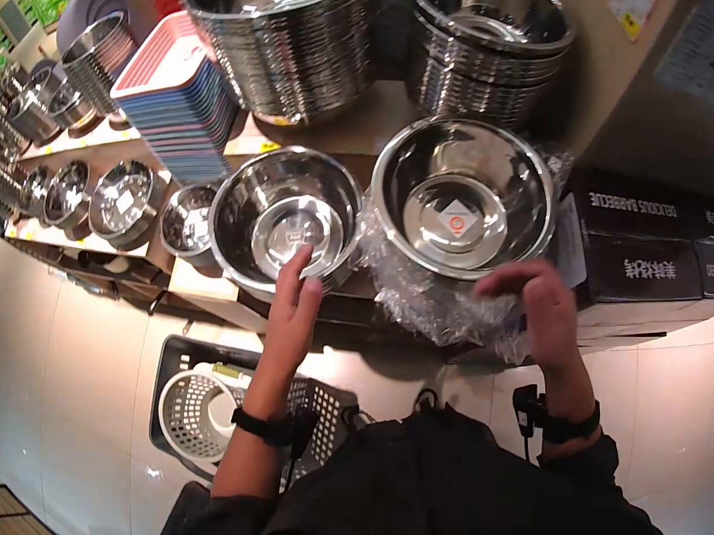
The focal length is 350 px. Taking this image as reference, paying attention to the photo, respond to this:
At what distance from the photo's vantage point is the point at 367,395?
1.324 metres

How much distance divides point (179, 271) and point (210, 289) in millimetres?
115

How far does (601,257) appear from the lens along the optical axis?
389 millimetres

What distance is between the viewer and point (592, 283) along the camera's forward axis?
1.254 ft

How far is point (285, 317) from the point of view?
38.3 centimetres

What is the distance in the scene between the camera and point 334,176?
22.54 inches

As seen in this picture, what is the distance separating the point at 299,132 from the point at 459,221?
0.335 metres

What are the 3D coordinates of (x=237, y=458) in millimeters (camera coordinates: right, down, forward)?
(-140, 226, 356)

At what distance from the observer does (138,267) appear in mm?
969

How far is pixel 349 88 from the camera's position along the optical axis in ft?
1.735

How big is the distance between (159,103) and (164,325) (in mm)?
1236

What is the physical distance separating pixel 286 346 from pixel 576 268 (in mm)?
385

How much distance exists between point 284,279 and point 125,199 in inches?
23.34

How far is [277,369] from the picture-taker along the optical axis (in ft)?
1.234

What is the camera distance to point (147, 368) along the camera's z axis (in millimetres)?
1407

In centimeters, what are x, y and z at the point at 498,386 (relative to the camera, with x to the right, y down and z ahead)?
(55.7, 48.8, 128.1)

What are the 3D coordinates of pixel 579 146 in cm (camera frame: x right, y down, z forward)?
(30.9, -16.4, 39.9)

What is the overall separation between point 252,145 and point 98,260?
82.7 centimetres
